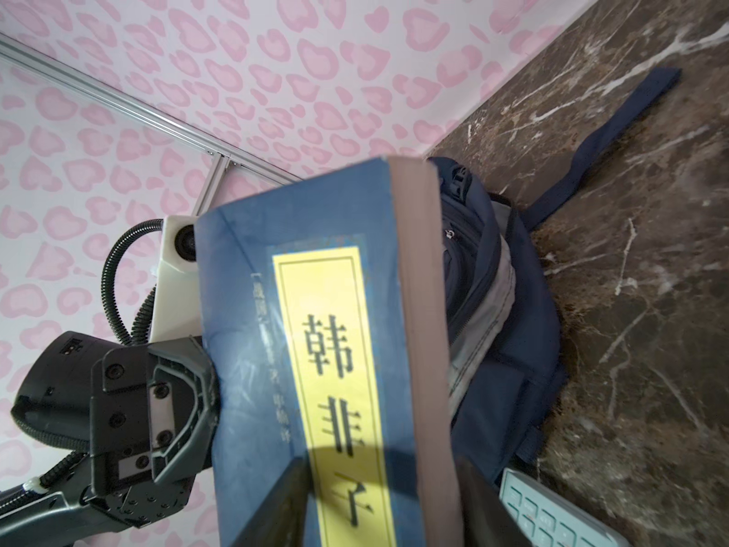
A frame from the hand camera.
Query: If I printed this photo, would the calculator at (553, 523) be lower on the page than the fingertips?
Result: Yes.
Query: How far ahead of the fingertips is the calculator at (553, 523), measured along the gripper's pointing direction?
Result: I'd say 4.6 centimeters.
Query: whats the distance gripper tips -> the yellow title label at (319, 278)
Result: approx 5.6 centimeters
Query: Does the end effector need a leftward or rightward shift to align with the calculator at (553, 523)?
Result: The answer is right.
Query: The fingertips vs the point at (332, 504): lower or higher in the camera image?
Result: The fingertips are higher in the camera image.
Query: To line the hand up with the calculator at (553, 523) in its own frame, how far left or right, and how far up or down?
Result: You'd move 11.5 centimeters right and 13.6 centimeters down.
